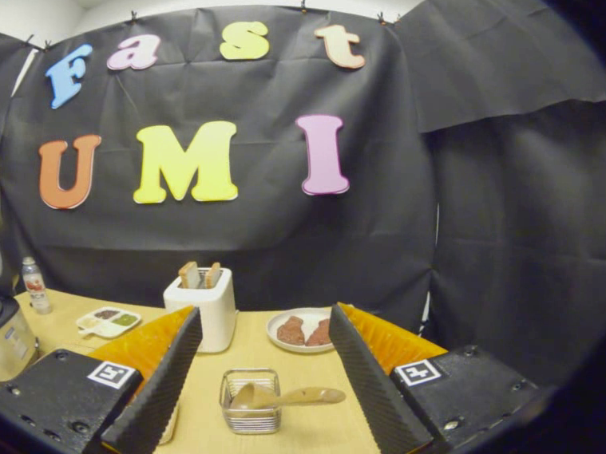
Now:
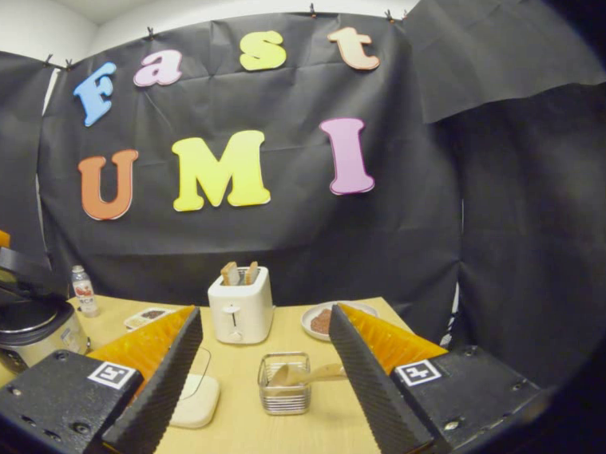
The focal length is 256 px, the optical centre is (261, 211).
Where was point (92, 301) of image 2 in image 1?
[43, 296]
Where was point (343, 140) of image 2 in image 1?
[320, 138]
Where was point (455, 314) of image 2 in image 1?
[425, 323]
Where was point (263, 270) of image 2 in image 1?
[226, 272]
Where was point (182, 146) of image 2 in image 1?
[148, 134]
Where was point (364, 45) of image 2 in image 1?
[351, 44]
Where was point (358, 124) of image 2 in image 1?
[336, 122]
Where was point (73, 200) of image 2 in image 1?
[31, 186]
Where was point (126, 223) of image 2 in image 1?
[83, 213]
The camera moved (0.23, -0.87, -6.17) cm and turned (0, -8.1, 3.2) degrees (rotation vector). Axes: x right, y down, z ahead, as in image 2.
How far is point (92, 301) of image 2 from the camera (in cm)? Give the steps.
In image 1: (43, 296)
Lens distortion: too large to triangulate
Depth ≈ 64.0 cm
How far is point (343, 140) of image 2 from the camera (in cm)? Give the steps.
In image 1: (320, 138)
Lens distortion: too large to triangulate
Depth ≈ 83.4 cm
